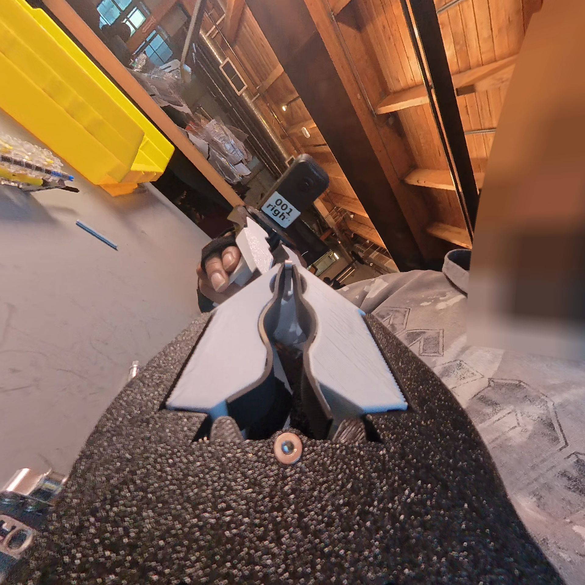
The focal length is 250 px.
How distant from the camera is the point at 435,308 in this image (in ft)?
1.116

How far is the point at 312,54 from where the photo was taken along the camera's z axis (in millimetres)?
3217

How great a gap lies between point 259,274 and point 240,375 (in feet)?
0.360

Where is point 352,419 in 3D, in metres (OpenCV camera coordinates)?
(0.016, 0.033, 0.064)

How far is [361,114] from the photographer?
3512mm

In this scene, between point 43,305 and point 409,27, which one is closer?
point 43,305

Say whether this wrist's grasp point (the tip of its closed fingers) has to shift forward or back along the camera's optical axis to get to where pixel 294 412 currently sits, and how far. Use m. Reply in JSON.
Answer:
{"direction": "forward", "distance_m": 0.158}

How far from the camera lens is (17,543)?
8.5 centimetres

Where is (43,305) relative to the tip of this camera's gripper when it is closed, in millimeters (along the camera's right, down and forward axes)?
(-159, 22, 4)

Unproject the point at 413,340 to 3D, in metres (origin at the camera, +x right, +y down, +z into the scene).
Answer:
(0.157, 0.062, 0.319)

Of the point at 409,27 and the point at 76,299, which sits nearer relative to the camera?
the point at 76,299

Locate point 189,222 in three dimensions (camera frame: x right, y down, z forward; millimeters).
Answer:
(-263, -178, 626)

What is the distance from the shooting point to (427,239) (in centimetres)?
475.2

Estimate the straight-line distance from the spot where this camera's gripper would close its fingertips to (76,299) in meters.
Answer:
0.163

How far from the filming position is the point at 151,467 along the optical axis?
50 mm

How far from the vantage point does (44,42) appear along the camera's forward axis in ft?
0.859

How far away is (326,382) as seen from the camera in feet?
0.231

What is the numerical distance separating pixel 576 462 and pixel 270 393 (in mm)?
261

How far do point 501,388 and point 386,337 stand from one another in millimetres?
236

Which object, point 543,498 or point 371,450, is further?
point 543,498

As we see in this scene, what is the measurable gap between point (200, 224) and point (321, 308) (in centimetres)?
75.4

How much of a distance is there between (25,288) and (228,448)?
7.46 inches

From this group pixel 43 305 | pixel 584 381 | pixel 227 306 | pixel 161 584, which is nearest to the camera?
pixel 161 584

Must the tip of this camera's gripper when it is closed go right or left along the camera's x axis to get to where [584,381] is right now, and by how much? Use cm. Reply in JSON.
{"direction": "right", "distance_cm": 24.9}

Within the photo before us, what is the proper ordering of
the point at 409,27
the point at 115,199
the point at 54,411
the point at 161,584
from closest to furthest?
1. the point at 161,584
2. the point at 54,411
3. the point at 115,199
4. the point at 409,27

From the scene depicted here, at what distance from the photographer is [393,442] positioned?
0.057m

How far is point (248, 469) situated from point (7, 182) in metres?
0.306
